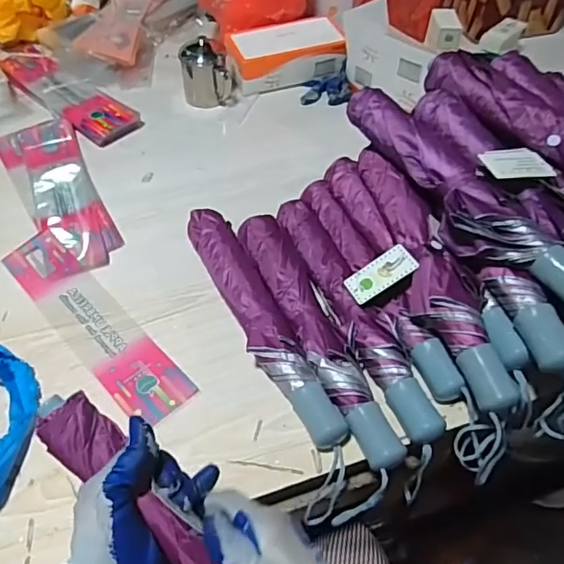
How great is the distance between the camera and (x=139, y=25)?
99.0 centimetres

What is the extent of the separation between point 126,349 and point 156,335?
3.8 centimetres

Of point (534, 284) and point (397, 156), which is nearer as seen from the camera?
point (534, 284)

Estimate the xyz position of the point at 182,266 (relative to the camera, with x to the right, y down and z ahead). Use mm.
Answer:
(-131, -19, 667)

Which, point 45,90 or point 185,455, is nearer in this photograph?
point 185,455

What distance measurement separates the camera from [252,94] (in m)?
0.919

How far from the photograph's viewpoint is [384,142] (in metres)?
0.600

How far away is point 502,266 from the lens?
21.09 inches

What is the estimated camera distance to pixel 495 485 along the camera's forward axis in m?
1.172

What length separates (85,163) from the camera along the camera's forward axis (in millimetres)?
778

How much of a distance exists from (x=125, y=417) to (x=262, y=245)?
0.252 metres

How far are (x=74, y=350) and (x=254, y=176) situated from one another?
0.379 metres

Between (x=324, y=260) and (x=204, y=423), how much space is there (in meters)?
0.233

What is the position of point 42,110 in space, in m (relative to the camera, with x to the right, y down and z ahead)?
(-0.414, -0.293, 0.869)

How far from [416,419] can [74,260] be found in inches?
17.81

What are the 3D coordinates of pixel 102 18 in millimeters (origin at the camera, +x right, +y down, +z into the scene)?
(-351, -507, 994)

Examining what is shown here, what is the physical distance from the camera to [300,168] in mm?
804

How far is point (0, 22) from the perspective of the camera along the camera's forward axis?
3.128ft

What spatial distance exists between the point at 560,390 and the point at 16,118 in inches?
34.73

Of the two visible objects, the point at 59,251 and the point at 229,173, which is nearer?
the point at 59,251

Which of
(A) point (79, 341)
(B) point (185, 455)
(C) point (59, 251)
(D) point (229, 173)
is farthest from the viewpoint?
(D) point (229, 173)

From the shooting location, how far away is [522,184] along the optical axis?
22.09 inches

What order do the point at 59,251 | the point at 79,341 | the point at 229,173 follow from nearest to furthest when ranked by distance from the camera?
the point at 79,341 < the point at 59,251 < the point at 229,173
